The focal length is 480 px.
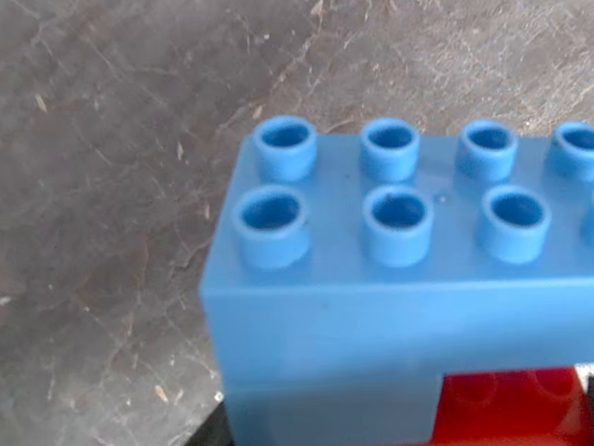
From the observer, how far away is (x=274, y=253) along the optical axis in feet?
0.209

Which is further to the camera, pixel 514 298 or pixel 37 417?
pixel 37 417

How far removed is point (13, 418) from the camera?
213mm

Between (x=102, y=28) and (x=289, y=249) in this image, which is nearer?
(x=289, y=249)

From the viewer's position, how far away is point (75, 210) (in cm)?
20.7

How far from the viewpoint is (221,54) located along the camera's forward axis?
0.197 m

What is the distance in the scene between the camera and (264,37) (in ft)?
0.640

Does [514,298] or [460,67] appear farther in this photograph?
[460,67]

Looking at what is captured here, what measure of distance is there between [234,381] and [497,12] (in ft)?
0.578

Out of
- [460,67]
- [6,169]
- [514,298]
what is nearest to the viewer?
[514,298]

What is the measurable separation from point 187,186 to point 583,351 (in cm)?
16.2

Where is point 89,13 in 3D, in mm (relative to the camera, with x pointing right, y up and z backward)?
(-78, 78, -202)

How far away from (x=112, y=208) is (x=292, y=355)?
0.500 feet

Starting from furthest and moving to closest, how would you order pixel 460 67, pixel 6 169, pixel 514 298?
1. pixel 6 169
2. pixel 460 67
3. pixel 514 298

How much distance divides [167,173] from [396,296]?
15.6 centimetres

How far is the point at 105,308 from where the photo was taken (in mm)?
208

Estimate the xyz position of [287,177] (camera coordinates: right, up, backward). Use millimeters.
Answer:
(-1, 7, -75)

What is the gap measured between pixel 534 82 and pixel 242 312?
0.564 ft

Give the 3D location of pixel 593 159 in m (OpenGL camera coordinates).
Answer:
(0.047, 0.009, -0.067)

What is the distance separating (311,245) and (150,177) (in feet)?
0.489

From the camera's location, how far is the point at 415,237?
6.0cm

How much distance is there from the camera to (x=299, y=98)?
19.4 centimetres

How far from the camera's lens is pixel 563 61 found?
180mm
